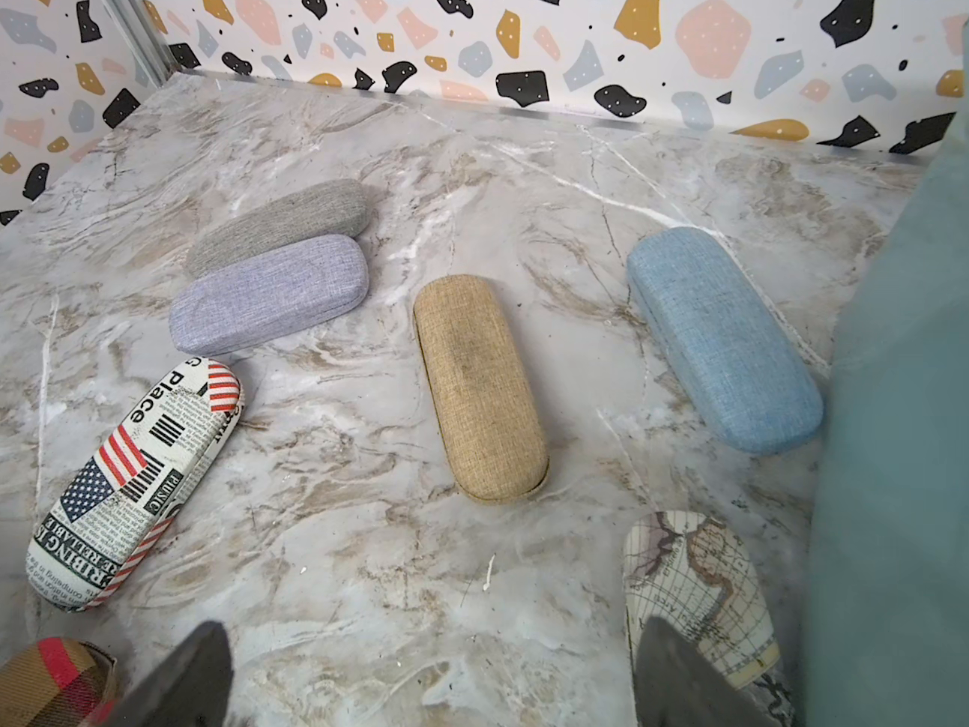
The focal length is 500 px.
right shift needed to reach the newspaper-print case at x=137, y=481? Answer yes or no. no
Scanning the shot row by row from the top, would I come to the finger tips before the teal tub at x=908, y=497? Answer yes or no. no
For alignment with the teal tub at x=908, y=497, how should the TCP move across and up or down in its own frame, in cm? right 15.8 centimetres; down 2.5 centimetres
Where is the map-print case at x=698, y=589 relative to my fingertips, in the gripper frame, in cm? right 11.9 centimetres; down 10.1 centimetres; forward 10.0 centimetres
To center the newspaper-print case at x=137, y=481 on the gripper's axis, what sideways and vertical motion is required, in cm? left 18.9 centimetres; down 11.8 centimetres
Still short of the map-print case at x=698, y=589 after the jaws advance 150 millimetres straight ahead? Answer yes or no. no
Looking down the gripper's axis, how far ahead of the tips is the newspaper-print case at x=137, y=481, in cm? 18.9 centimetres
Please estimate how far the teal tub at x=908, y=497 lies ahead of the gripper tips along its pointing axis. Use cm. 7.0 centimetres
